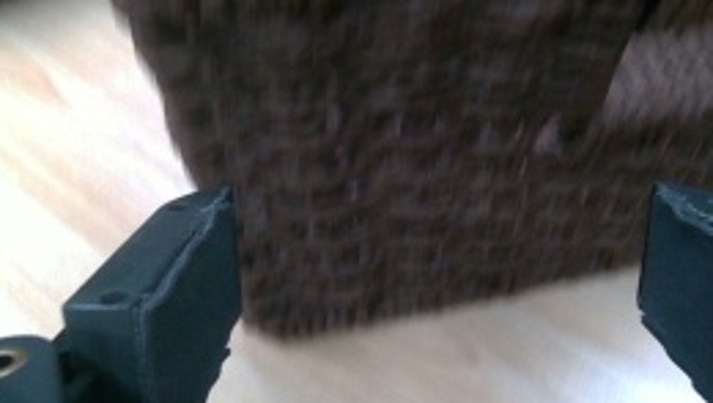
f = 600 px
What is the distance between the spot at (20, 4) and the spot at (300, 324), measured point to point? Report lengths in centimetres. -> 21.9
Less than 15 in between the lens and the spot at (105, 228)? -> Yes
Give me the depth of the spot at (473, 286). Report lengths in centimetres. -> 18.0
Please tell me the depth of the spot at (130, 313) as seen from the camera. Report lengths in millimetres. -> 66
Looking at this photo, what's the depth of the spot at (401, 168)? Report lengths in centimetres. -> 13.6
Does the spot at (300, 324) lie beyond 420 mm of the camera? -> No
